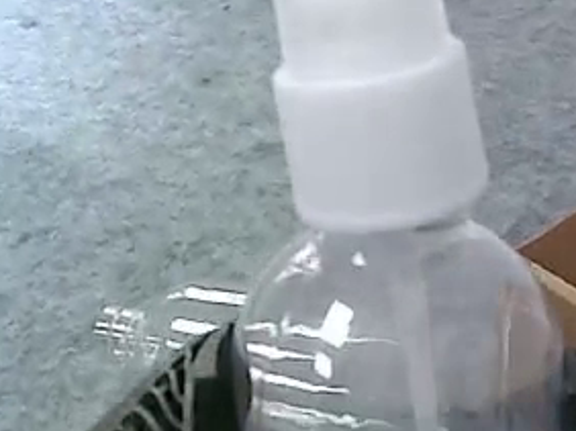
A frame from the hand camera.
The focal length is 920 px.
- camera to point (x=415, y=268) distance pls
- Estimated at 4.3 in.
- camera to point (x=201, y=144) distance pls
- Estimated at 17.4 in.
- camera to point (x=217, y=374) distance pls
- Estimated at 4.9 in.
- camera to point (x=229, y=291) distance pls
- Estimated at 13.6 in.
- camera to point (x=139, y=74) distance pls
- Estimated at 20.3 in.
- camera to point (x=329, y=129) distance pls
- Estimated at 3.9 in.
